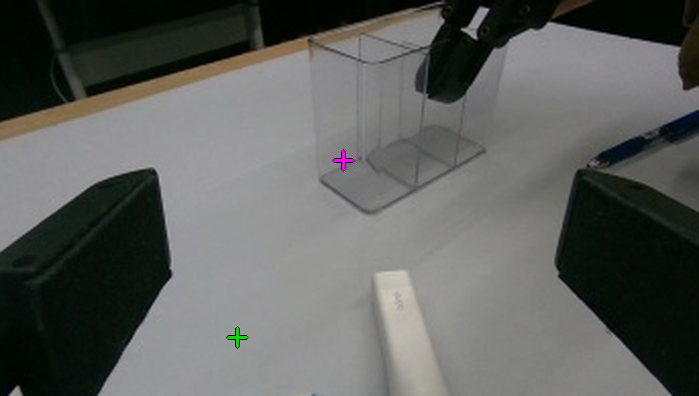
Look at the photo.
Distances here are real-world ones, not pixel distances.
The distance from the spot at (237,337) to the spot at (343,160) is 5.1 inches.
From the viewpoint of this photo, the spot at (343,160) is 11.4 inches away.
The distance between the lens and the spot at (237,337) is 8.6 inches.
